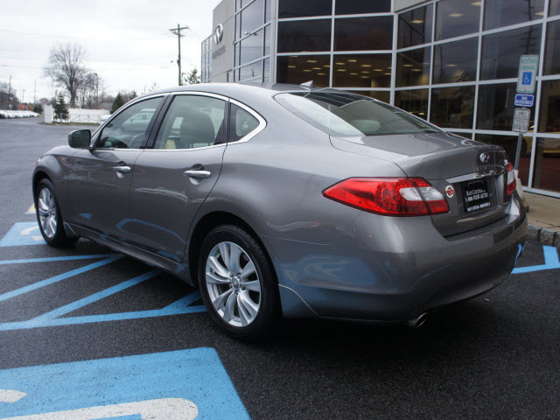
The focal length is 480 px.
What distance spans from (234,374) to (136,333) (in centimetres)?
83

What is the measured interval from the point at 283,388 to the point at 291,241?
76cm

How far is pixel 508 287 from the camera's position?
4082mm

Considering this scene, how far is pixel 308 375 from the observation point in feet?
8.64

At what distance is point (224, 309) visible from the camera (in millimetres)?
3031

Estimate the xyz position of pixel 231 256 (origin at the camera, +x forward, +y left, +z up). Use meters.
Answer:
(2.91, 0.29, -0.28)

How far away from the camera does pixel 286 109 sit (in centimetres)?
293

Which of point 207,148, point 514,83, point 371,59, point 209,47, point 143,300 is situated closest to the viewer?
point 207,148

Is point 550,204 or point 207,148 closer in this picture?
point 207,148

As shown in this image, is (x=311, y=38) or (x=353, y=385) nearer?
(x=353, y=385)

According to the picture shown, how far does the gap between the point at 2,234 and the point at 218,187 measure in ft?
13.2

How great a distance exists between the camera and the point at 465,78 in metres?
11.1

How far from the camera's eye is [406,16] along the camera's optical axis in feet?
44.2

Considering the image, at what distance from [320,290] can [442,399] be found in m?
0.80

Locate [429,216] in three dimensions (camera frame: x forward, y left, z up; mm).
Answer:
(2342, -721, -32)

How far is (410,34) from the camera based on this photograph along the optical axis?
1330 centimetres

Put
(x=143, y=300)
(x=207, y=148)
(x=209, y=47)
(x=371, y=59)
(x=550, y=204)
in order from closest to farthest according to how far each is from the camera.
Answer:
(x=207, y=148)
(x=143, y=300)
(x=550, y=204)
(x=371, y=59)
(x=209, y=47)

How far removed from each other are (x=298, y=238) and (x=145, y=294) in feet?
6.11

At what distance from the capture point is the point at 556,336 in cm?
313

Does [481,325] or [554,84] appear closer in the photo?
[481,325]

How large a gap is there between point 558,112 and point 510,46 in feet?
6.53

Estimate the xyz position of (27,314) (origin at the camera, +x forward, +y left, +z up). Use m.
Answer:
(3.39, 1.76, -0.73)

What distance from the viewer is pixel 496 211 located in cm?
279
